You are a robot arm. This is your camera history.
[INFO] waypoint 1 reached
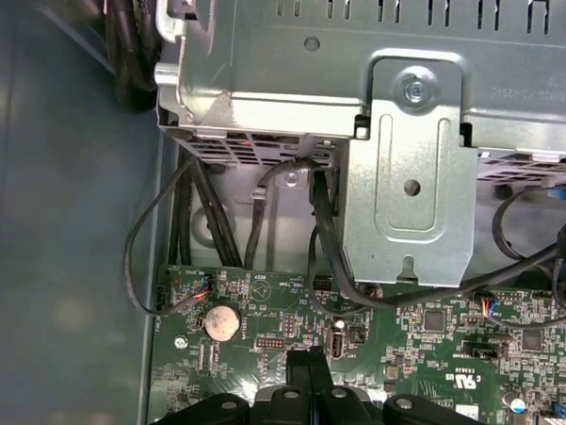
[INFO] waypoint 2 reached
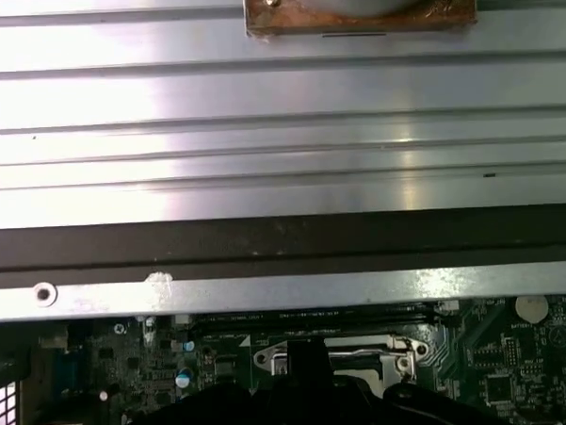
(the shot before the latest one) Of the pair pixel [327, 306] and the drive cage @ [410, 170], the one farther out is pixel [327, 306].
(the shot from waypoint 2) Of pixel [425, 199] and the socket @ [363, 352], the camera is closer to the socket @ [363, 352].
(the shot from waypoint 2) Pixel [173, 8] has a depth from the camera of 255 mm.
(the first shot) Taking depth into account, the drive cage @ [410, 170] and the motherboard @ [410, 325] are 117 mm apart.
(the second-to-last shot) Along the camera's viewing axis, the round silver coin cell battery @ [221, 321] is 212 mm out.
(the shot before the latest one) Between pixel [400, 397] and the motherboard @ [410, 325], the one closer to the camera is pixel [400, 397].
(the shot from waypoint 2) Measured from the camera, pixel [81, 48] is 252 mm away.
